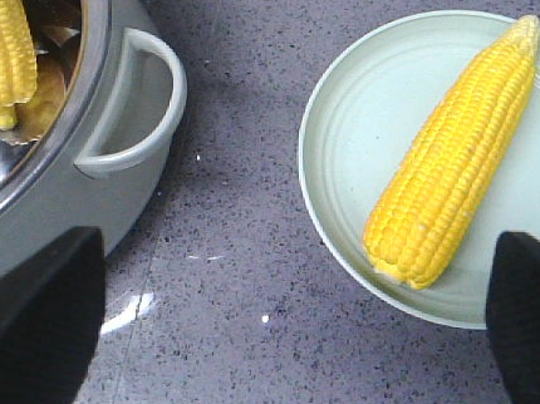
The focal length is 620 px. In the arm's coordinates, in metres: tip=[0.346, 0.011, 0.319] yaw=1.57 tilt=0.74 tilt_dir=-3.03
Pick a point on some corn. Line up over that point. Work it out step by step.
Corn: pixel (421, 217)
Where the gripper would land: (337, 330)
Offset right in the picture ~ 0.047 m
Offset up in the picture ~ 0.056 m
Picture right, in the arm's axes = (cos(yaw), sin(yaw)) = (cos(1.57), sin(1.57)) = (0.001, 1.000)
Picture up, in the arm's axes = (-sin(yaw), cos(yaw)) = (-1.000, 0.001)
Move = offset right * picture right + offset up * picture up = 0.047 * (0.001, 1.000) + 0.056 * (-1.000, 0.001) = (-0.056, 0.047) m
Goal = tip + move = (0.346, 0.011) + (-0.056, 0.047) = (0.290, 0.058) m
Distance to move = sqrt((-0.056)**2 + 0.047**2) = 0.073 m
Lined up before moving (within 0.02 m)? 0.073 >= 0.02, so no
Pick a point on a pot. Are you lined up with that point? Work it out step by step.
Pot: pixel (89, 173)
Where the gripper would land: (337, 330)
Offset right in the picture ~ -0.110 m
Offset up in the picture ~ 0.064 m
Picture right, in the arm's axes = (cos(yaw), sin(yaw)) = (cos(1.57), sin(1.57)) = (0.001, 1.000)
Picture up, in the arm's axes = (-sin(yaw), cos(yaw)) = (-1.000, 0.001)
Move = offset right * picture right + offset up * picture up = -0.110 * (0.001, 1.000) + 0.064 * (-1.000, 0.001) = (-0.064, -0.110) m
Goal = tip + move = (0.346, 0.011) + (-0.064, -0.110) = (0.282, -0.099) m
Distance to move = sqrt((-0.064)**2 + (-0.110)**2) = 0.127 m
Lined up (within 0.02 m)? 0.127 >= 0.02, so no
